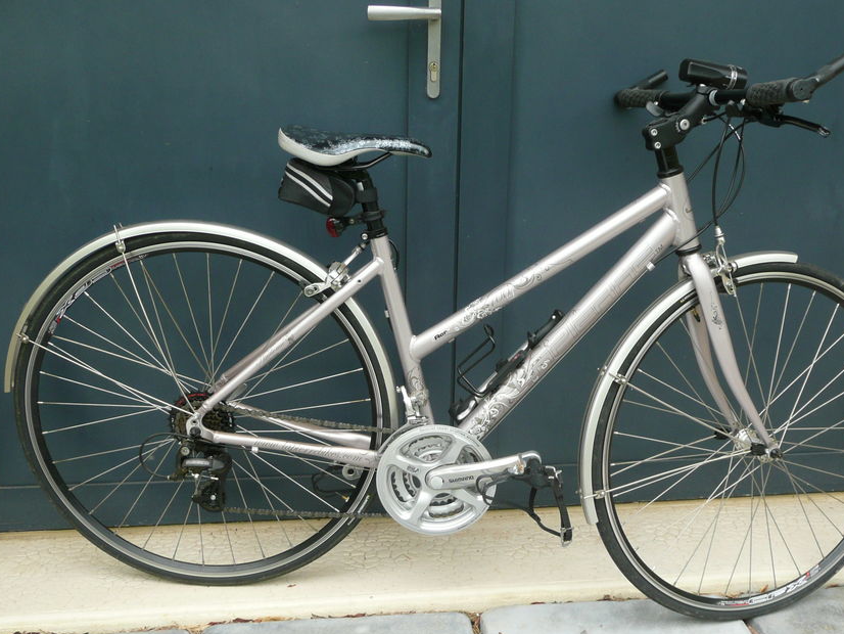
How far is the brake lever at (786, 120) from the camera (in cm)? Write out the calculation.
Edge pixels: (733, 112), (830, 131)
Actual span ≈ 15.4 cm
Apparent span = √((830 − 733)² + (131 − 112)²) = 99 px
Focal length ≈ 1060 px
Depth = focal length × actual span ÷ apparent span = 1060 × 15.4 ÷ 99 = 164.9 cm
